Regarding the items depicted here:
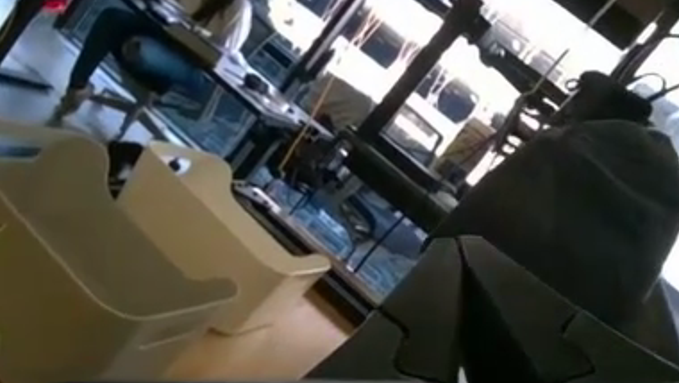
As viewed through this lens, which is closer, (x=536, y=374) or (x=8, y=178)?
(x=536, y=374)

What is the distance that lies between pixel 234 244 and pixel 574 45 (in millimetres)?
3324

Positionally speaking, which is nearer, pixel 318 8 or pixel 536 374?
pixel 536 374

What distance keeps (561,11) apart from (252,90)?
208.9 cm

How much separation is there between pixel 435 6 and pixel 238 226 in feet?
10.484

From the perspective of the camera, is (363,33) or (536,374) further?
(363,33)

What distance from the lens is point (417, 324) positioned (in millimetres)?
71

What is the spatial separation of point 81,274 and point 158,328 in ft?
0.520

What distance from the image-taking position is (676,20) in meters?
3.161

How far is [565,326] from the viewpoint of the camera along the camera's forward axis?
2.70 inches

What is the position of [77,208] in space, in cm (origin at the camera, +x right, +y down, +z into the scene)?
(-21.4, 1.3, 49.6)

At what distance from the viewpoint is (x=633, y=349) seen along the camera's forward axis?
0.062 metres

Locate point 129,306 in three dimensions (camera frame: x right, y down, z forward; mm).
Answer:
(-163, 90, 471)

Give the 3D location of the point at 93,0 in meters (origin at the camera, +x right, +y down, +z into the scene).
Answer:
(-1.591, -1.242, 3.840)

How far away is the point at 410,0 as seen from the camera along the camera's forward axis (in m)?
3.491

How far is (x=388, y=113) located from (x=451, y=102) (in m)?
1.801

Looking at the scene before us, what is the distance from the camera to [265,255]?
2.058ft

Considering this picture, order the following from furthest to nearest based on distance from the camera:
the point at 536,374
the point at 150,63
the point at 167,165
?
the point at 150,63, the point at 167,165, the point at 536,374

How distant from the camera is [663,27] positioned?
3.172 m

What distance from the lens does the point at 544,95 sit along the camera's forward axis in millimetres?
1365

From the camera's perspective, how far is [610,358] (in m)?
0.060

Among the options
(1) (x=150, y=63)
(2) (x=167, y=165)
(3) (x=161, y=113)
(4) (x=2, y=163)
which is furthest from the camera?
(3) (x=161, y=113)

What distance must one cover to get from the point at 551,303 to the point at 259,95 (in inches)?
92.97
